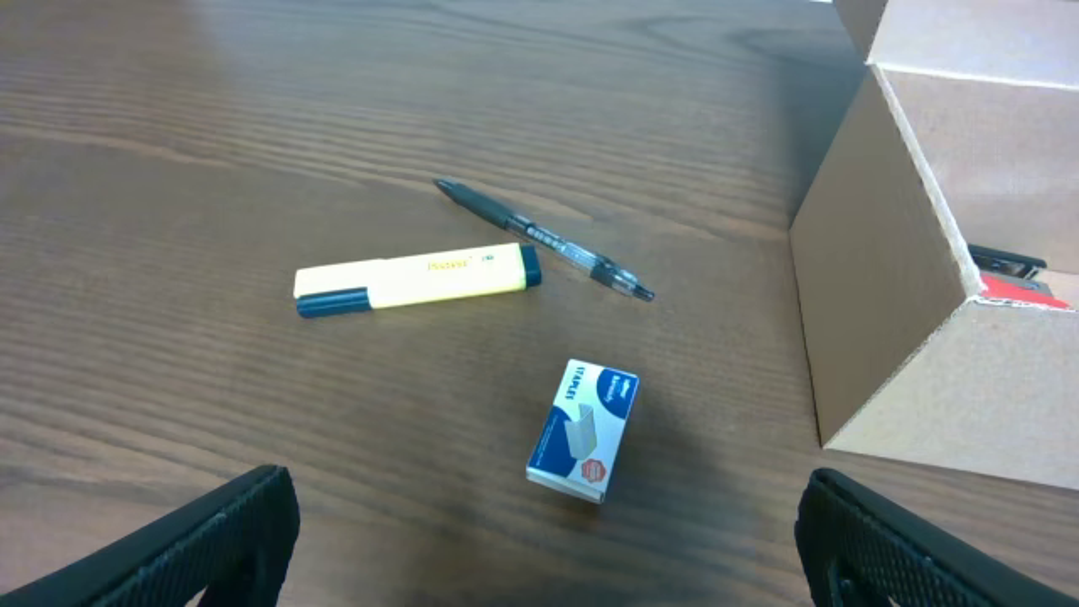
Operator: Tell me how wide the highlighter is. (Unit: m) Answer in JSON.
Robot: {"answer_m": 0.022}
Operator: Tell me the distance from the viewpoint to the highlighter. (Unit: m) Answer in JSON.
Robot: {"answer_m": 0.258}
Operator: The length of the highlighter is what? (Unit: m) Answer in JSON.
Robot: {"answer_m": 0.116}
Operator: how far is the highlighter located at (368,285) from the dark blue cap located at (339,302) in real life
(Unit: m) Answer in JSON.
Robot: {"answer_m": 0.015}
